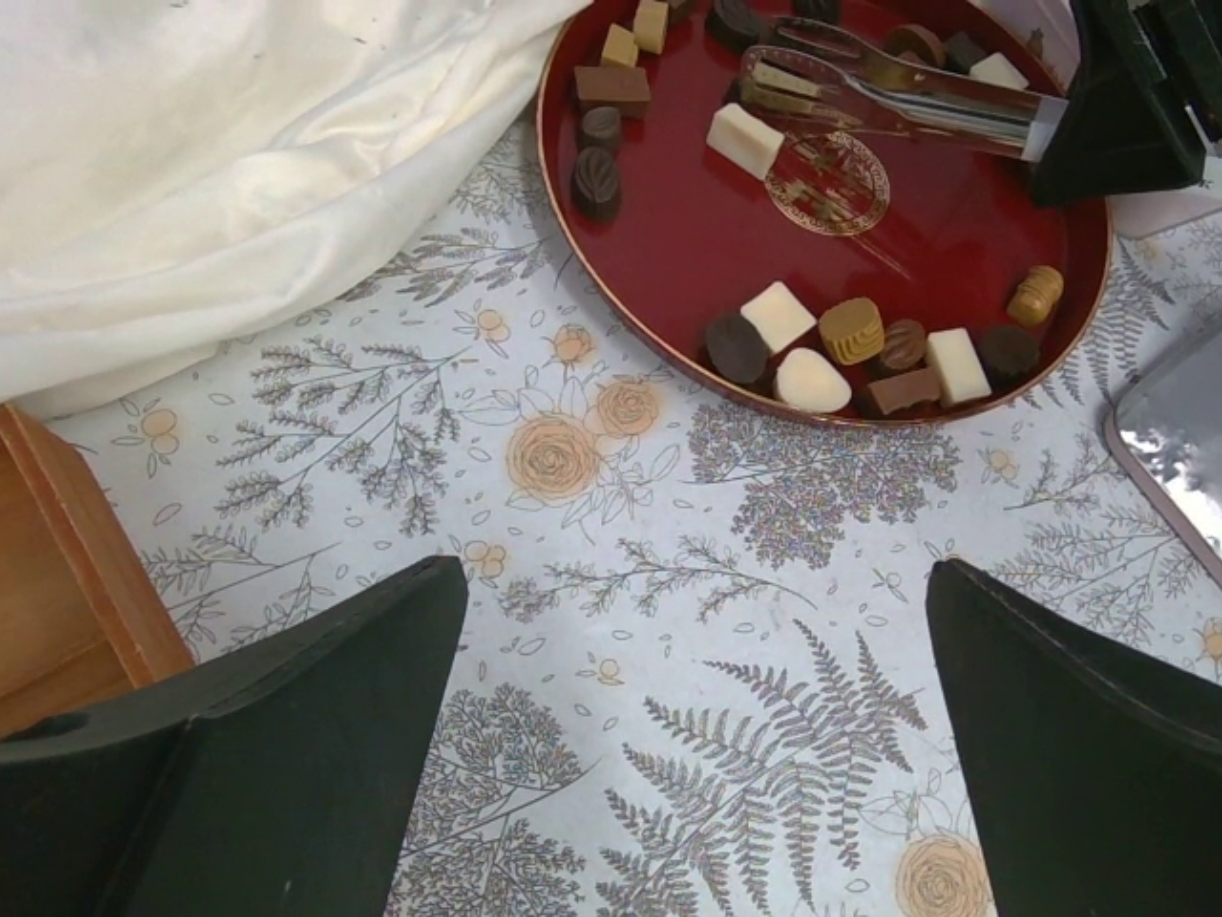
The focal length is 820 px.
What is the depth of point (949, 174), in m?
0.45
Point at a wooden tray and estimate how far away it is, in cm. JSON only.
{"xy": [33, 621], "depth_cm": 29.2}
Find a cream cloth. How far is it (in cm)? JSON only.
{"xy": [178, 157], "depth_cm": 33.7}
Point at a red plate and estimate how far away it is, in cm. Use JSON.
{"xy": [927, 237], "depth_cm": 43.2}
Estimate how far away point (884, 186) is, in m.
0.44
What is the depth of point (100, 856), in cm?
6.0
